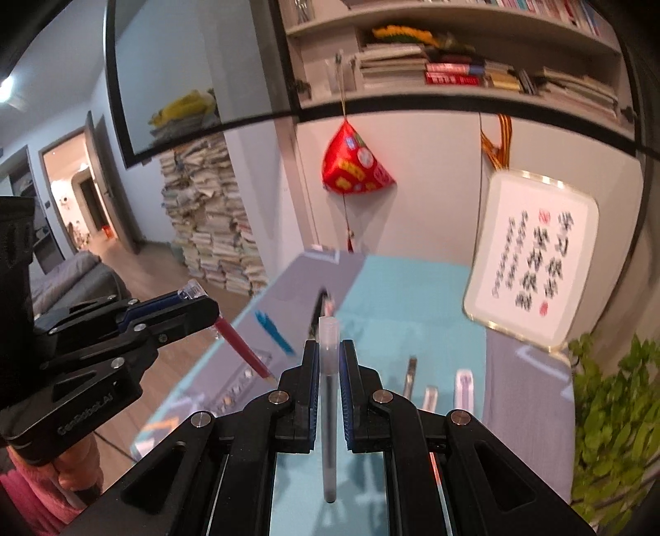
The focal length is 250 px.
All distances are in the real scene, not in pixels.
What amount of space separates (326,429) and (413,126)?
2.107 feet

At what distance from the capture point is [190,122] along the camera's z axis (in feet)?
1.311

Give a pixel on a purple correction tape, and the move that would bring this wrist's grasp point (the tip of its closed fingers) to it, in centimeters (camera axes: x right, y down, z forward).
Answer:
(462,388), offset (16.5, 9.5, 13.4)

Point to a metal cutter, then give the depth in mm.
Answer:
(411, 377), 304 mm

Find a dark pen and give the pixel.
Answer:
[318,303]

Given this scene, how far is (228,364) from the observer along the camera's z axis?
0.374 m

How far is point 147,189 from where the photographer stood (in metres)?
1.960

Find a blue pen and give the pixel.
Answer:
(270, 330)

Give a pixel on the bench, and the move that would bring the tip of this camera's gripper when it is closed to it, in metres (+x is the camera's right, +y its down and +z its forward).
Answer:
[417,297], offset (0.156, -0.009, 0.299)

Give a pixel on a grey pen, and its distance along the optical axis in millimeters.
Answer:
(328, 408), 116 millimeters

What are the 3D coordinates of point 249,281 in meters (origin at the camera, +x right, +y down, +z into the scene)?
(-0.413, -0.003, 1.303)

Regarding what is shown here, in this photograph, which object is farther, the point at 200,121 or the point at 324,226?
the point at 324,226

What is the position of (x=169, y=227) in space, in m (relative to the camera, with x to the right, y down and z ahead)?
(-1.559, -0.533, 2.120)

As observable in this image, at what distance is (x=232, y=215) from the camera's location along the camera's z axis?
1070 mm

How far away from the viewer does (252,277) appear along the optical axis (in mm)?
1257

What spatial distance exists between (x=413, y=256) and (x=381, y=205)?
186 mm

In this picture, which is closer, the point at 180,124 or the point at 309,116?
the point at 180,124

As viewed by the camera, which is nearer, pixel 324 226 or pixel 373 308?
pixel 373 308

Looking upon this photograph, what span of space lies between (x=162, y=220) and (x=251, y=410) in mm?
2718

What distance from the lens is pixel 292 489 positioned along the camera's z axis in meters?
0.210

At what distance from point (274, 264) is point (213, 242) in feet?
1.750

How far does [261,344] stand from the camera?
40.1 centimetres

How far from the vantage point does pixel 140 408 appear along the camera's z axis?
846 mm
